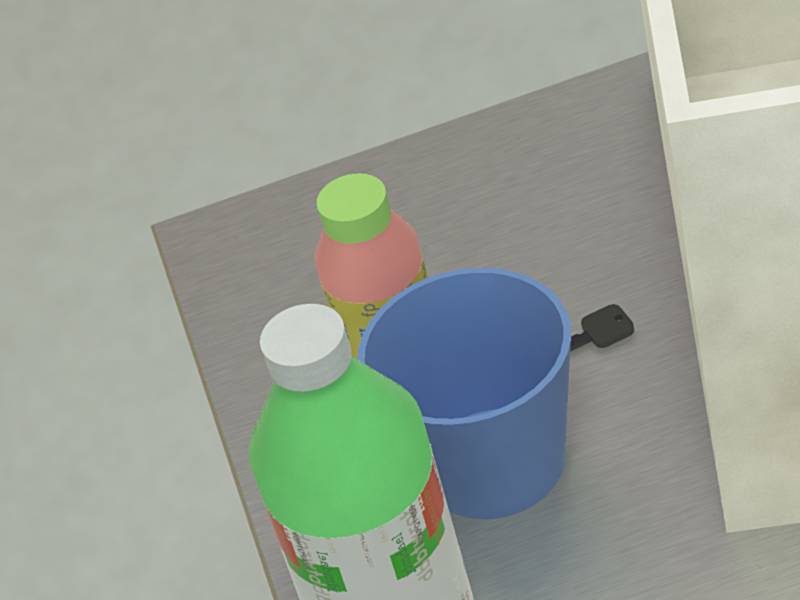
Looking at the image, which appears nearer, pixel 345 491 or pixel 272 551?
pixel 345 491

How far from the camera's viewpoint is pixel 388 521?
784 mm

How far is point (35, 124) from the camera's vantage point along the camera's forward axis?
8.441ft

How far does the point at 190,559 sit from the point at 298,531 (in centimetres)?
127.1

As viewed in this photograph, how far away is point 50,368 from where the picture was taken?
226.5cm

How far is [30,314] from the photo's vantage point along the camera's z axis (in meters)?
2.332

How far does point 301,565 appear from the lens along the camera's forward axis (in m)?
0.806

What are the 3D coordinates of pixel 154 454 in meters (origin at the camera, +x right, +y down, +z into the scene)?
(-0.243, 0.153, 2.146)

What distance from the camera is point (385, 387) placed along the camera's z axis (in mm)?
782

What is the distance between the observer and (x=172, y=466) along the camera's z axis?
2.130m

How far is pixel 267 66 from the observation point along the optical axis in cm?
256.4

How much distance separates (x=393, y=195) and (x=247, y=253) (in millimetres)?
78

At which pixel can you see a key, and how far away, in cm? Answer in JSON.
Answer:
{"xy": [603, 328], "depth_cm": 97.7}

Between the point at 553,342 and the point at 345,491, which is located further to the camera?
the point at 553,342

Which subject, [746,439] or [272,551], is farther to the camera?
[272,551]

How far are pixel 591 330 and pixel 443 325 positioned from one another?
0.084m

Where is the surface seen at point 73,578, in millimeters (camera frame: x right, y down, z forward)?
(-309, 263, 2051)

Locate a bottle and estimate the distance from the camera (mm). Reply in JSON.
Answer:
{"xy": [349, 472], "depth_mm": 768}

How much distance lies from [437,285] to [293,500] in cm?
17.1
